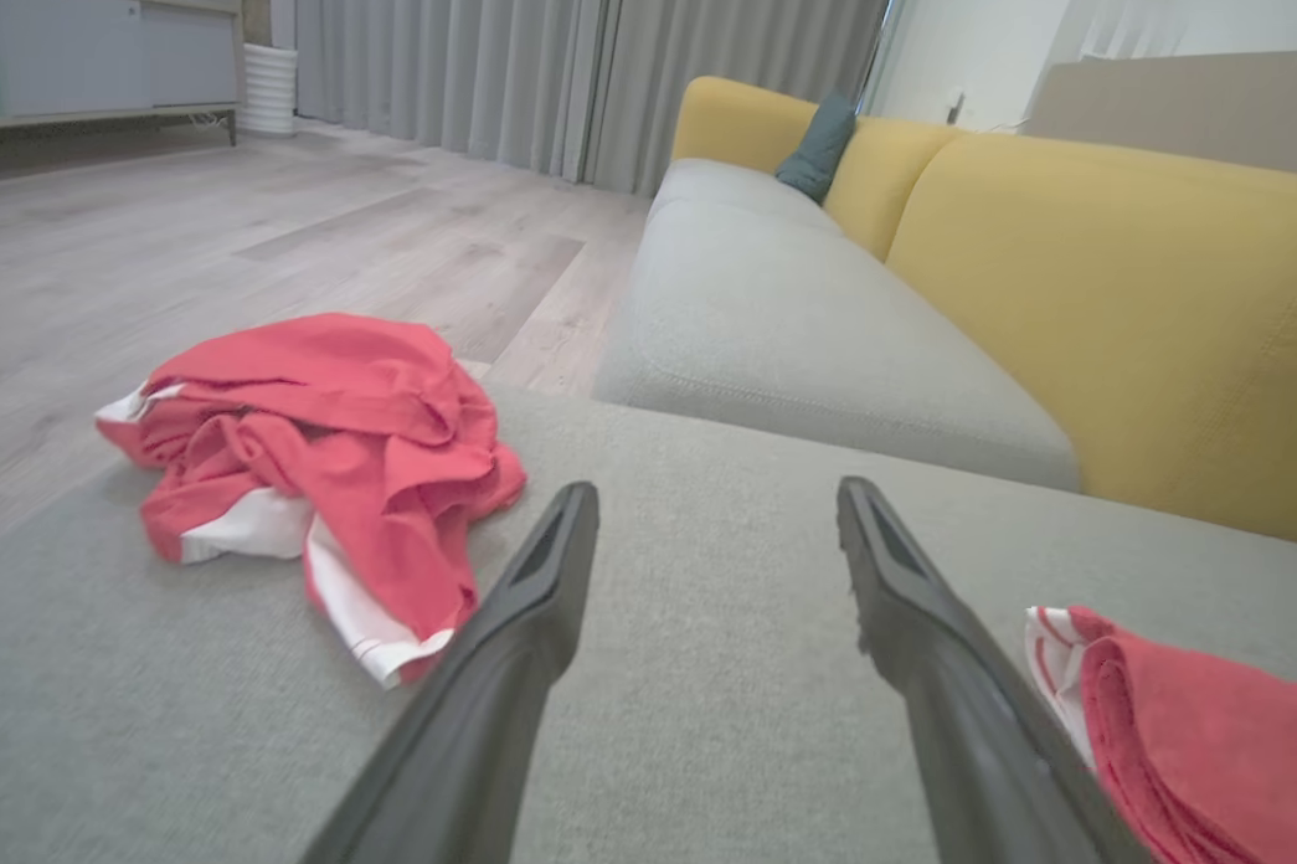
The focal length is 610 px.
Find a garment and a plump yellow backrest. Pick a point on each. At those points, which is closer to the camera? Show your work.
Garment: pixel (313, 427), depth: about 27.1 cm
Plump yellow backrest: pixel (1240, 315), depth: about 59.0 cm
Compare the depths: 27.1 < 59.0
Answer: garment
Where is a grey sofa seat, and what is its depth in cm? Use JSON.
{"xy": [777, 337], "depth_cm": 69.9}
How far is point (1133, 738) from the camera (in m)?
0.220
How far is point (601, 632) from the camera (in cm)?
25.1
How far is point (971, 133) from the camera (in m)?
1.427
